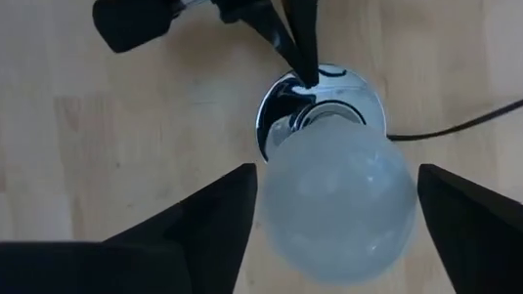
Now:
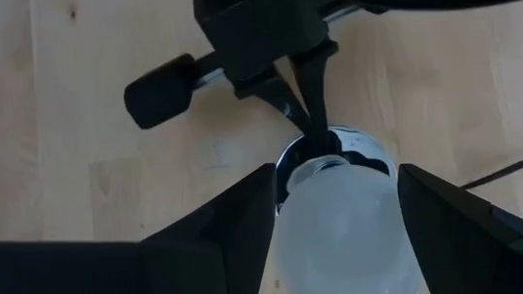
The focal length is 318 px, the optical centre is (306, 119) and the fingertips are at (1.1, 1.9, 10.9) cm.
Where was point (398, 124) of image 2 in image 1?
[387, 64]
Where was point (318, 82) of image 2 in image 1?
[310, 11]
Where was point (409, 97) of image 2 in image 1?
[399, 37]
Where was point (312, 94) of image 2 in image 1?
[302, 26]
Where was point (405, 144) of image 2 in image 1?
[393, 85]
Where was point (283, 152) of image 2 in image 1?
[270, 90]
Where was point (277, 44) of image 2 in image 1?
out of view
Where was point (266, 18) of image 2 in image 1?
out of view
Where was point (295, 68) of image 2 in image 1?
out of view
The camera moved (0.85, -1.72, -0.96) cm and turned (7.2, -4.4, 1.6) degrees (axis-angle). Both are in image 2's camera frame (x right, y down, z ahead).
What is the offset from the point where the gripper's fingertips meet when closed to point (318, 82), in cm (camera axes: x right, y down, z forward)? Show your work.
Match in image 1: (310, 11)
Lens distortion: small
With the camera's turn undone = (310, 11) rotated by (-7.2, 4.4, -1.6) degrees = (332, 53)
Parallax in y = 53 - 82 = -29 px
Pixels from centre = 53 - 119 = -66 px
Depth = (focal length * move down - pixels from centre * move ahead) / parallax = (318 * (-1.72) - (-66) * (-0.96)) / (-29) = (-546.96 - 63.36) / (-29) = -610.32 / (-29) = 21.0 cm
Right of the camera = (x - centre x) * depth / focal length = (318 - 306) * 21.0 / 318 = 0.8 cm
Down from the camera = (y - centre y) * depth / focal length = (82 - 119) * 21.0 / 318 = -2.4 cm
From the fingertips = (right, down, depth) - fingertips = (0.8, -2.4, 21.0) - (1.1, 1.9, 10.9) = (-0.3, -4.3, 10.1) cm
If I closed now, would that point be between the fingertips? no
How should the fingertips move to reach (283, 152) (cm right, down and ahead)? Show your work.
Match in image 1: (270, 90)
Lens distortion: small
With the camera's turn undone = (270, 90) rotated by (-7.2, 4.4, -1.6) degrees = (294, 131)
Parallax in y = 131 - 152 = -21 px
Pixels from centre = 131 - 119 = 12 px
Depth = (focal length * move down - pixels from centre * move ahead) / parallax = (318 * (-1.72) - 12 * (-0.96)) / (-21) = (-546.96 - (-11.52)) / (-21) = -535.44 / (-21) = 25.5 cm
Right of the camera = (x - centre x) * depth / focal length = (283 - 306) * 25.5 / 318 = -1.8 cm
Down from the camera = (y - centre y) * depth / focal length = (152 - 119) * 25.5 / 318 = 2.6 cm
From the fingertips = (right, down, depth) - fingertips = (-1.8, 2.6, 25.5) - (1.1, 1.9, 10.9) = (-2.9, 0.7, 14.6) cm
If I closed now, would that point be between the fingertips? no
